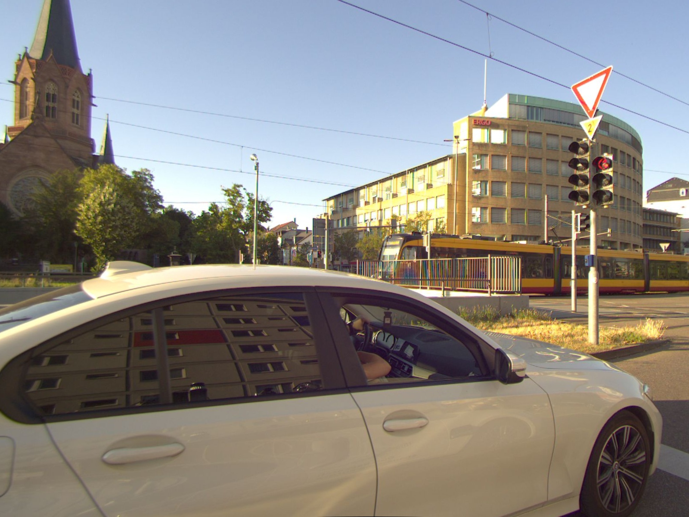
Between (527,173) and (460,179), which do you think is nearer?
(527,173)

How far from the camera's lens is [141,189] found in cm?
6303

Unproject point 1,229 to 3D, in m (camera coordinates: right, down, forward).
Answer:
(-41.37, -3.32, 54.48)

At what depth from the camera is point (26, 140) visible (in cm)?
7484

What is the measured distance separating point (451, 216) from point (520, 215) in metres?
12.4

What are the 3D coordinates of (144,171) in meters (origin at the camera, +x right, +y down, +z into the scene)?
(-26.98, -11.40, 59.83)

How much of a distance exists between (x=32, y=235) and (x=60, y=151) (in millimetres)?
25661

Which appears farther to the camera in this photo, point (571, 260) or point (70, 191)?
point (70, 191)

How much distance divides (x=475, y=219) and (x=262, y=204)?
1125 inches

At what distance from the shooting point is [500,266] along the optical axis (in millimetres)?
12304

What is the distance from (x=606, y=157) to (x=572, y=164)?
523 millimetres

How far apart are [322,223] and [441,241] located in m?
16.4

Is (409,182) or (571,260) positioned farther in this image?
(409,182)

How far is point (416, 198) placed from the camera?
7407cm

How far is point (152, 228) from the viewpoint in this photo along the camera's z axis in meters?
59.8

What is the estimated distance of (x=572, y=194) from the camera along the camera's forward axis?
7.11 m

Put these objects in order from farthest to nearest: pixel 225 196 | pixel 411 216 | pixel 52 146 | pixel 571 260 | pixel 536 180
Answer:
pixel 52 146 → pixel 411 216 → pixel 536 180 → pixel 225 196 → pixel 571 260

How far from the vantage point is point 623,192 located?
217 feet

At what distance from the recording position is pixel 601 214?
62800mm

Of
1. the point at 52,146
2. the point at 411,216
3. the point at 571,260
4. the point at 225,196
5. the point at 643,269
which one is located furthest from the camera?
the point at 52,146

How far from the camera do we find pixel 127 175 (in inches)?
2331

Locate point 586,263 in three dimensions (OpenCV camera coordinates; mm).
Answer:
(4242, 83, 7139)

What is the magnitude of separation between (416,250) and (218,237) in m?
44.8
